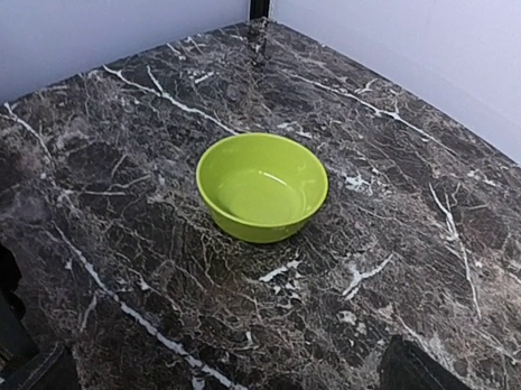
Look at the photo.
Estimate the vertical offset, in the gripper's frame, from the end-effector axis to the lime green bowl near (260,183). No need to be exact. down: 0.08m
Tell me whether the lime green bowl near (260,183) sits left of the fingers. no
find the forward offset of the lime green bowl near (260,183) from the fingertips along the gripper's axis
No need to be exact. approx. 0.27m
